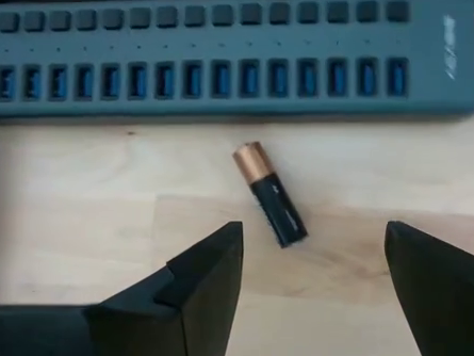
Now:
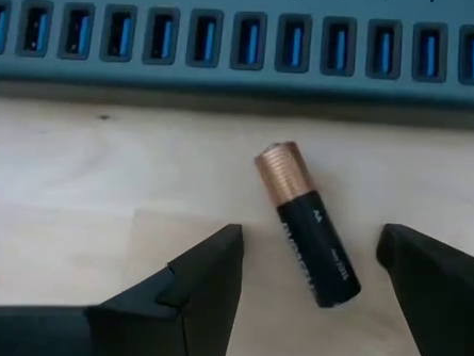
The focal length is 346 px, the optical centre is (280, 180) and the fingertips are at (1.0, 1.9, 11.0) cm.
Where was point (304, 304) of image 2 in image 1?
[271, 247]
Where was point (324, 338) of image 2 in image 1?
[284, 268]
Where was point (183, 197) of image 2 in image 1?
[189, 184]
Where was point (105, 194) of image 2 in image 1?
[136, 185]
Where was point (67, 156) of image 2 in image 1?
[109, 161]
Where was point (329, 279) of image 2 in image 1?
[285, 231]
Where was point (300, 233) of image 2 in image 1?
[265, 202]
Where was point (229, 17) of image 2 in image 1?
[207, 64]
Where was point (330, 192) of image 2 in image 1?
[286, 171]
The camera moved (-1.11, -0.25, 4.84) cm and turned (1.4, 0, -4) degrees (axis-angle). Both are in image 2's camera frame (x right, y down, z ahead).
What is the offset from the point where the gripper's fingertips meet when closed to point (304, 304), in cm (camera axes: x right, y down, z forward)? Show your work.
Same point in image 1: (271, 247)
Lens distortion: small
Corrected for the turn = (271, 247) rotated by (-1.4, 0, 4) degrees = (266, 255)
Shift in y = 255 - 304 = -49 px
Pixels from centre = 255 - 180 = 75 px
Depth = (focal length * move down - pixels from centre * move ahead) / shift = (346 * (-0.25) - 75 * 4.84) / (-49) = (-86.5 - 363) / (-49) = -449.5 / (-49) = 9.2 cm
Right of the camera = (x - centre x) * depth / focal length = (304 - 280) * 9.2 / 346 = 0.6 cm
Down from the camera = (y - centre y) * depth / focal length = (304 - 180) * 9.2 / 346 = 3.3 cm
From the fingertips = (right, down, depth) - fingertips = (0.6, 3.3, 9.2) - (1.0, 1.9, 11.0) = (-0.4, 1.4, -1.8) cm
Between the fingers? yes
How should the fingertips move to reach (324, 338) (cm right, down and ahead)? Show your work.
Same point in image 1: (284, 268)
Lens distortion: small
Corrected for the turn = (284, 268) rotated by (-1.4, 0, 4) degrees = (278, 277)
Shift in y = 277 - 338 = -61 px
Pixels from centre = 277 - 180 = 97 px
Depth = (focal length * move down - pixels from centre * move ahead) / shift = (346 * (-0.25) - 97 * 4.84) / (-61) = (-86.5 - 469.48) / (-61) = -555.98 / (-61) = 9.1 cm
Right of the camera = (x - centre x) * depth / focal length = (324 - 280) * 9.1 / 346 = 1.2 cm
Down from the camera = (y - centre y) * depth / focal length = (338 - 180) * 9.1 / 346 = 4.2 cm
From the fingertips = (right, down, depth) - fingertips = (1.2, 4.2, 9.1) - (1.0, 1.9, 11.0) = (0.2, 2.3, -1.9) cm
Between the fingers? maybe
